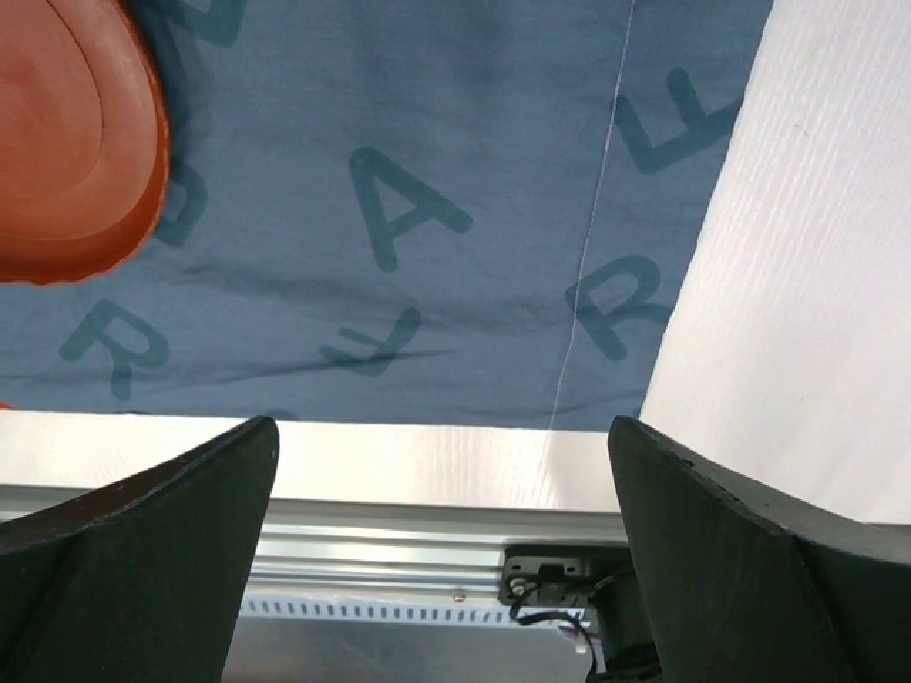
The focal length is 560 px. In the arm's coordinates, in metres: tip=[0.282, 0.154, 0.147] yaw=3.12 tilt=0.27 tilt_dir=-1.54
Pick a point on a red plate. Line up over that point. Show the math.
Red plate: pixel (83, 121)
Going straight down, the gripper lands at: (449, 230)
Offset right in the picture ≈ -0.149 m
Offset up in the picture ≈ 0.048 m
Picture right, in the arm's axes = (cos(yaw), sin(yaw)) = (cos(3.12), sin(3.12)) = (-1.000, 0.022)
Picture up, in the arm's axes = (-sin(yaw), cos(yaw)) = (-0.022, -1.000)
Move = offset right · picture right + offset up · picture up = -0.149 · (-1.000, 0.022) + 0.048 · (-0.022, -1.000) = (0.148, -0.051) m
New position = tip + move = (0.282, 0.154) + (0.148, -0.051) = (0.430, 0.103) m
Distance to move = √(0.148² + (-0.051)²) = 0.157 m
Lined up already (within 0.02 m)? 0.157 ≥ 0.02, so no
